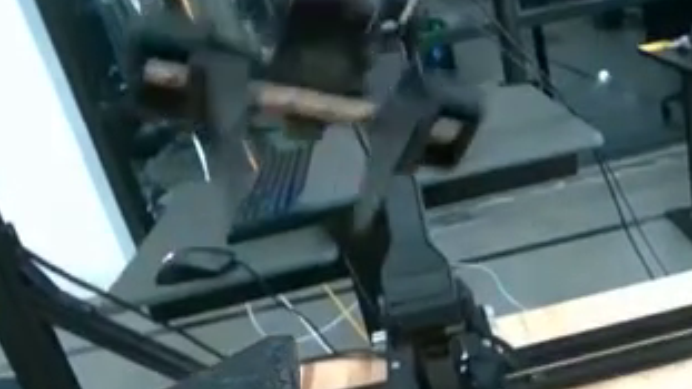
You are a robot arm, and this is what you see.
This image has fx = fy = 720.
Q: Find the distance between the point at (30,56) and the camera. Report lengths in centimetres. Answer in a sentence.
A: It's 354.8 centimetres away.
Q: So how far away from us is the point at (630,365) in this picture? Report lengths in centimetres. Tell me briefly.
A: Somewhere near 70.0 centimetres.
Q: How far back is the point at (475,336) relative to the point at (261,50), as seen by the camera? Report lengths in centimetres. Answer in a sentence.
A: That's about 37.2 centimetres.
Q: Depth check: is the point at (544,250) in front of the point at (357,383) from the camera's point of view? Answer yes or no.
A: no
